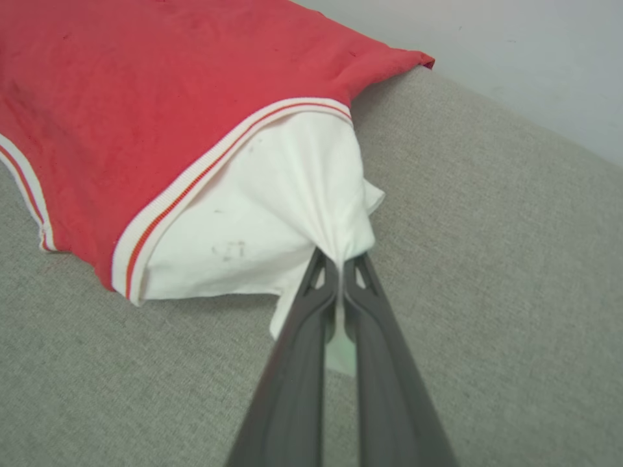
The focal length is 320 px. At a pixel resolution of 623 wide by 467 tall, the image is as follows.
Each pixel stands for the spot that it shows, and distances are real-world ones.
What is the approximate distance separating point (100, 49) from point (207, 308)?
0.203 m

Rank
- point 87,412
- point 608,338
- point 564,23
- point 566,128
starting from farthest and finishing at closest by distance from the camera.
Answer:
point 566,128 > point 564,23 > point 608,338 > point 87,412

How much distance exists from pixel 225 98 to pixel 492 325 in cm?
22.2

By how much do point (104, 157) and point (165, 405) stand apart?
147 mm

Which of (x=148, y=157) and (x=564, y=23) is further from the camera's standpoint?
(x=564, y=23)

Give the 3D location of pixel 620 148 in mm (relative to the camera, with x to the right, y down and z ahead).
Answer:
(434, -119, 397)

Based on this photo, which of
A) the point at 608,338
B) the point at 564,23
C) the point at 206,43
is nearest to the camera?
the point at 608,338

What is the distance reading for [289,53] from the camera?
0.766 ft

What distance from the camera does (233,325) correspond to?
0.570ft

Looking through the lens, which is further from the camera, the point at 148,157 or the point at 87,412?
the point at 148,157

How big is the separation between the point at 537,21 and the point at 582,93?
0.371 feet

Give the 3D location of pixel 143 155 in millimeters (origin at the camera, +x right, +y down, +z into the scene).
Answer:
(-102, -47, 197)

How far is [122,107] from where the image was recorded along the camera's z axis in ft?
0.702

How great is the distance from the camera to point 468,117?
0.274 m

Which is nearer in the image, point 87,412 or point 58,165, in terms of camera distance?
point 87,412

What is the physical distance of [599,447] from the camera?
0.504 feet

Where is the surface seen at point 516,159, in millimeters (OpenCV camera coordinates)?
(172, -62, 250)

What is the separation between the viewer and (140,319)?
0.174 meters

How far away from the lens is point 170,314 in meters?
0.175

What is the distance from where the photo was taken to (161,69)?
22.5 centimetres

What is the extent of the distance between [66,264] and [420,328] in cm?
20.4

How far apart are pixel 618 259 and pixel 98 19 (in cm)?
42.9

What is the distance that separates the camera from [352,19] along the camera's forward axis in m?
0.497
